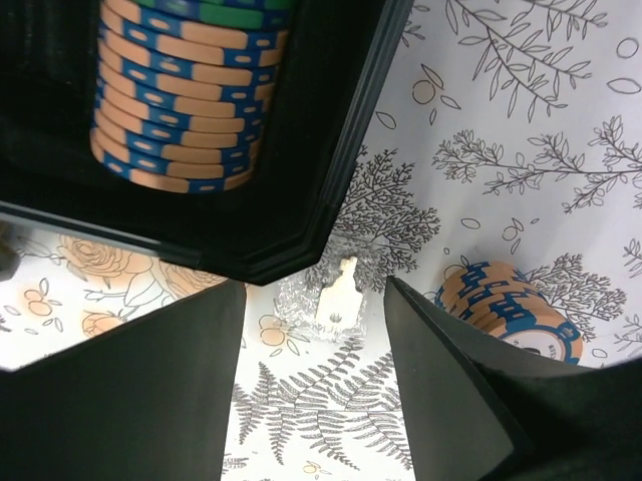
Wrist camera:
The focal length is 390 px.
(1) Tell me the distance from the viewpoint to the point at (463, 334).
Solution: Approx. 9.1 centimeters.
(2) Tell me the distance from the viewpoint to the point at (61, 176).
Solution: Approx. 8.8 centimeters.
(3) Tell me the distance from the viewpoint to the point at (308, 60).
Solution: Approx. 8.2 centimeters.
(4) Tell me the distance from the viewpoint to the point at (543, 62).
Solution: Approx. 12.0 centimeters.
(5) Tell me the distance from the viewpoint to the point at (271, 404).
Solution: Approx. 19.3 centimeters.
